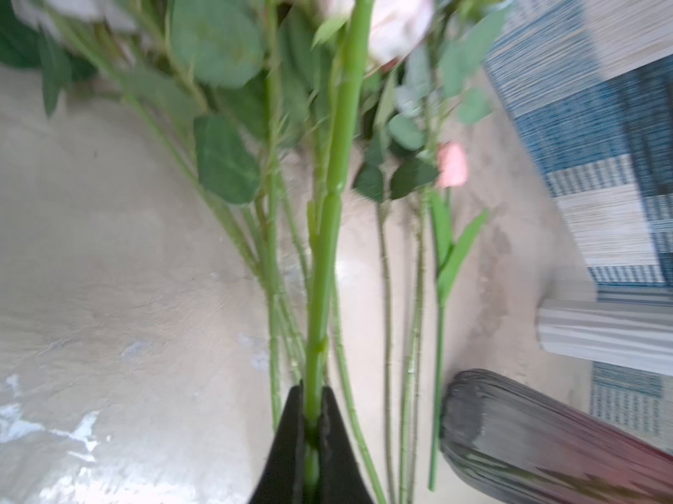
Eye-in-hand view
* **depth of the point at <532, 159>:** 53 centimeters
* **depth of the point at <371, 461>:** 23 centimeters
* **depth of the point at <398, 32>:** 18 centimeters
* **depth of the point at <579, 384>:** 61 centimeters
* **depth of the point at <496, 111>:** 43 centimeters
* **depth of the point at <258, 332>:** 18 centimeters
